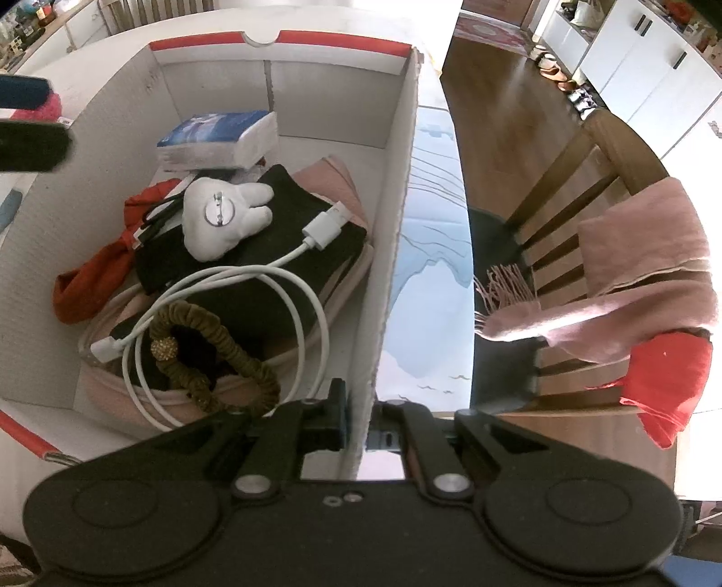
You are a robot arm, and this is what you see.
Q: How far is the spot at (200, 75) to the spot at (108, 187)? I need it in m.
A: The distance is about 0.114 meters.
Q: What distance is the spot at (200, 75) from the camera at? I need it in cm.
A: About 20.0 centimeters from the camera.
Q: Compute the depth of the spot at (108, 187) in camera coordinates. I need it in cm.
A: It's roughly 18.9 centimeters from the lens.
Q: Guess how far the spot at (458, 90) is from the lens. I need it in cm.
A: It's 140.1 centimeters away.
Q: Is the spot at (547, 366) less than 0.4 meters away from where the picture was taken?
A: no
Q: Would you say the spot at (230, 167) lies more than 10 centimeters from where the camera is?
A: yes
